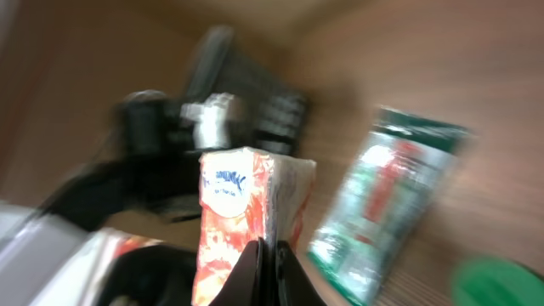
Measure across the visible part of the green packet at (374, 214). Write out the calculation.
Actual size: about 29.0 cm
Opposite edges: (335, 287), (426, 119)
Apparent size = sqrt((426 - 335)^2 + (287 - 119)^2) = 191 px
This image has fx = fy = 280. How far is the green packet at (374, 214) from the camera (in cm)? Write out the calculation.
Distance = focal length * actual size / apparent size = 280 * 29.0 / 191 = 42.5 cm
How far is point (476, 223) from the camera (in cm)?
30.8
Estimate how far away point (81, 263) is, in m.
2.206
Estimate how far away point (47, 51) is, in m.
0.689
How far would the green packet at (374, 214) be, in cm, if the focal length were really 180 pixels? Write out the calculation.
Distance = focal length * actual size / apparent size = 180 * 29.0 / 191 = 27.3 cm
